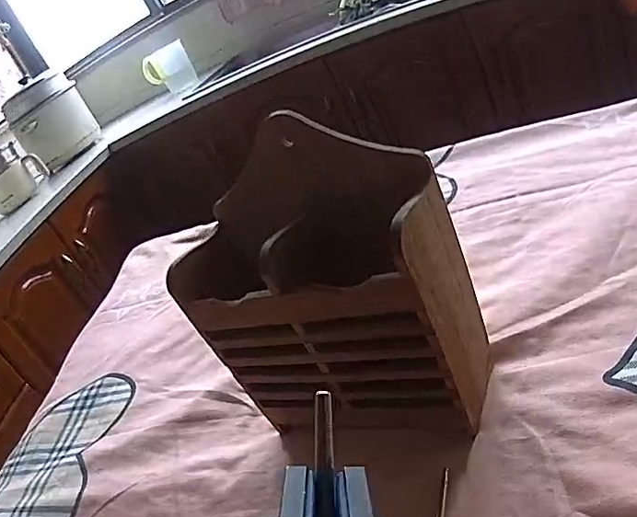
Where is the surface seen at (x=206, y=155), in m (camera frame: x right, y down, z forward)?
(-0.313, -0.294, 1.570)

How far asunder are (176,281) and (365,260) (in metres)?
0.108

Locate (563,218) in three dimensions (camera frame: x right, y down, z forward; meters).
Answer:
(0.192, -0.036, 0.419)

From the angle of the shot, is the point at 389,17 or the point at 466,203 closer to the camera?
the point at 466,203

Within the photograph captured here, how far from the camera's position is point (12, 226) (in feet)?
4.426

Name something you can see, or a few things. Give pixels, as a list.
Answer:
- metal utensil handle (325, 432)

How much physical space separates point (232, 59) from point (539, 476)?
1824 millimetres

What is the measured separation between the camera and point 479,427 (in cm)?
30.1

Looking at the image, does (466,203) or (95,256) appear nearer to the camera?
(466,203)

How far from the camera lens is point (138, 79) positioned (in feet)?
6.797

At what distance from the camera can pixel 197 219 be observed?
1.711 m

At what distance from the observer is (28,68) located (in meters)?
2.257

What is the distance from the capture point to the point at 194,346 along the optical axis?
1.668 ft

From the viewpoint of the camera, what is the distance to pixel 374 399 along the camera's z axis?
31.3 centimetres

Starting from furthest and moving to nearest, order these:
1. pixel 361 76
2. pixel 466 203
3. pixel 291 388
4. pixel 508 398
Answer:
pixel 361 76
pixel 466 203
pixel 291 388
pixel 508 398

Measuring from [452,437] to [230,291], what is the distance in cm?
15.6

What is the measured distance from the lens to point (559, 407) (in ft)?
0.939

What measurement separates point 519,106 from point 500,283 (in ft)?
3.460
